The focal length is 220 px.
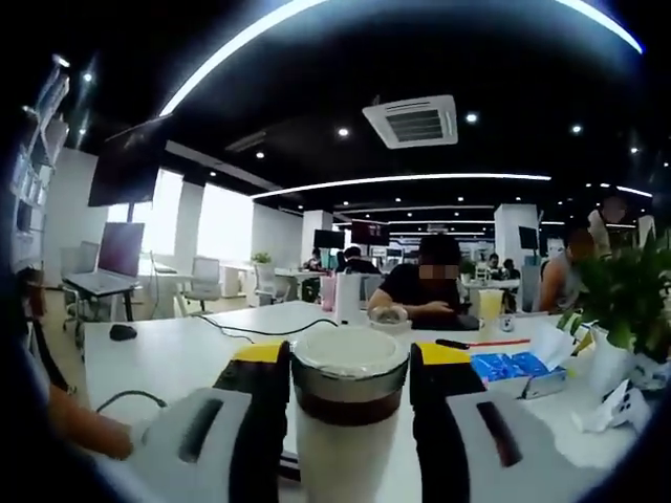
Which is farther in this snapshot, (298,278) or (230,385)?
(298,278)

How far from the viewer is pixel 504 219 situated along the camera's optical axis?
174.75 inches

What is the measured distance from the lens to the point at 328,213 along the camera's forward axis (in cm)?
637.0

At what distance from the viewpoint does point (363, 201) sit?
605.2 centimetres

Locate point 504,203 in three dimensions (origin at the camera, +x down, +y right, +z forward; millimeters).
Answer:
(-1041, 3963, 4476)

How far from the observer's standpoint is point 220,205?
15.938 ft

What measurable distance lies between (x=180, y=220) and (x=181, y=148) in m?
1.569

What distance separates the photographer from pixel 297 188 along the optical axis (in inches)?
206.60

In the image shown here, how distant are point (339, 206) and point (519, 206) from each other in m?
5.002

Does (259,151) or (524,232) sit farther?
(259,151)

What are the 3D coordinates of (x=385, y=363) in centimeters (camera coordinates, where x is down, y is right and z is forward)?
(5.1, 1.6, 8.5)

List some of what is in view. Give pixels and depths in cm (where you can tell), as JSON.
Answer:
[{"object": "blue packs", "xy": [503, 366], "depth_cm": 31.6}, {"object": "cable", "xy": [235, 328]}]

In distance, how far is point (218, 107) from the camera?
7.668ft

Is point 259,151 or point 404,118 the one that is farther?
point 259,151

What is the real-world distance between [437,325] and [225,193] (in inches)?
225.11

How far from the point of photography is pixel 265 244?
231.35 inches

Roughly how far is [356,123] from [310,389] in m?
3.313

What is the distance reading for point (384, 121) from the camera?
2.205m
